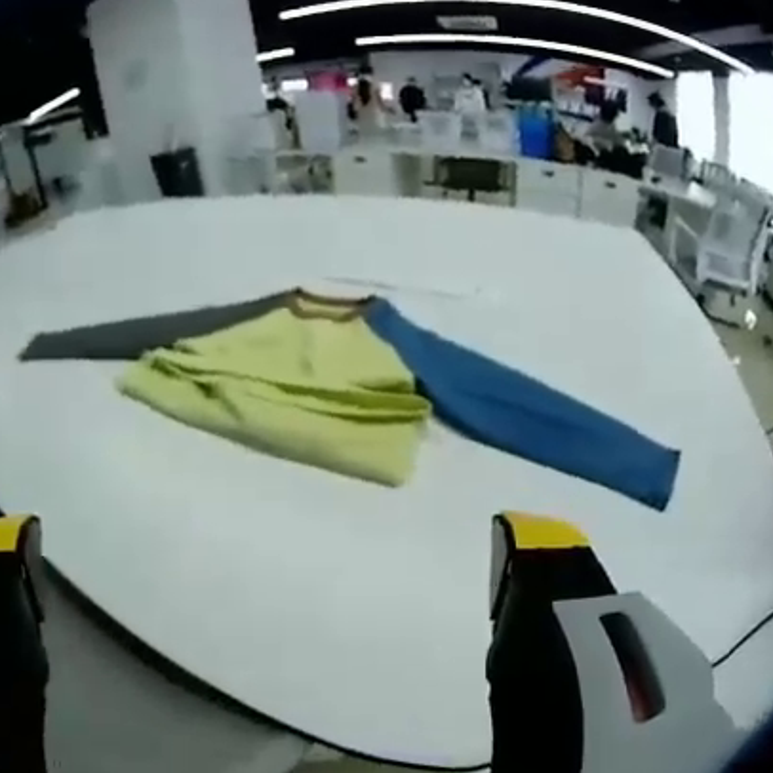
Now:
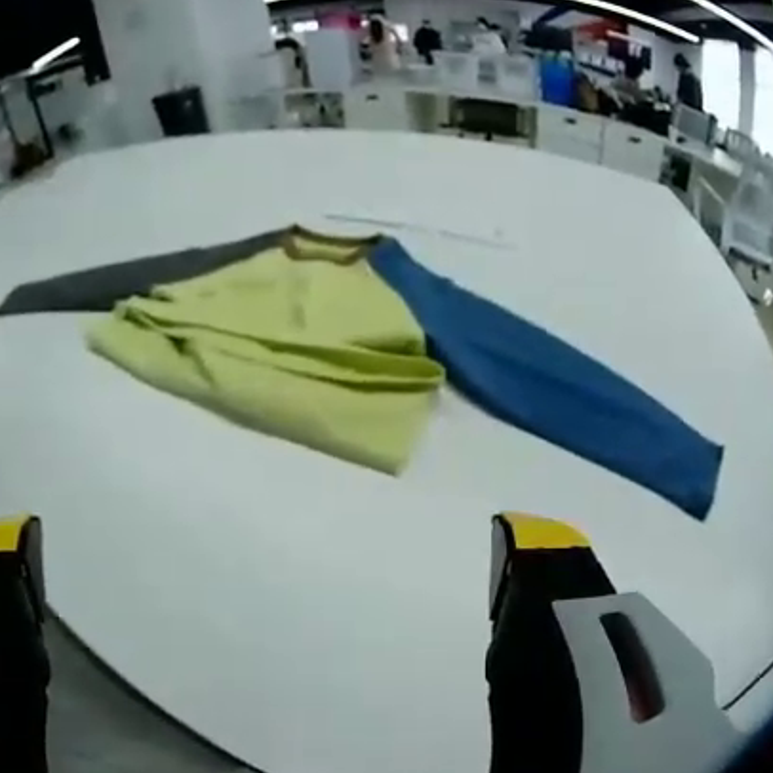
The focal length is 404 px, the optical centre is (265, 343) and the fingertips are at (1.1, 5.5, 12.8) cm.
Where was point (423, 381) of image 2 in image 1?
[412, 413]
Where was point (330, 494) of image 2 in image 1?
[340, 503]
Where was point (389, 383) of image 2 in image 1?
[384, 416]
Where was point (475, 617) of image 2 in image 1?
[475, 614]
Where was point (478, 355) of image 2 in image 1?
[459, 391]
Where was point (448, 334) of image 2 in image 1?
[434, 375]
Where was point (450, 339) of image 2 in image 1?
[435, 380]
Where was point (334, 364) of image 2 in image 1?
[337, 402]
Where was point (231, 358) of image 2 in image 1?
[252, 399]
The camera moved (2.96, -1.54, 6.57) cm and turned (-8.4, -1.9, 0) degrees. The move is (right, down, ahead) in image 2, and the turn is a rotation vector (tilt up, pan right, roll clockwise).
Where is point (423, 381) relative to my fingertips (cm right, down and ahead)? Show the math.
Same point in image 1: (412, 413)
Lens distortion: too large to triangulate
Depth ≈ 28.3 cm
Right of the camera ≈ 11.7 cm
Down from the camera ≈ 2.8 cm
Offset = (right, down, depth) - fingertips = (11.7, 2.8, 28.3) - (1.1, 5.5, 12.8) = (10.6, -2.7, 15.5) cm
Is that point where the fingertips would close? no
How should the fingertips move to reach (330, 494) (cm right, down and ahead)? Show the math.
Same point in image 1: (340, 503)
Lens distortion: too large to triangulate
Depth ≈ 25.1 cm
Right of the camera ≈ 4.3 cm
Down from the camera ≈ 9.9 cm
Offset = (right, down, depth) - fingertips = (4.3, 9.9, 25.1) - (1.1, 5.5, 12.8) = (3.2, 4.4, 12.3) cm
Is that point where the fingertips would close? no
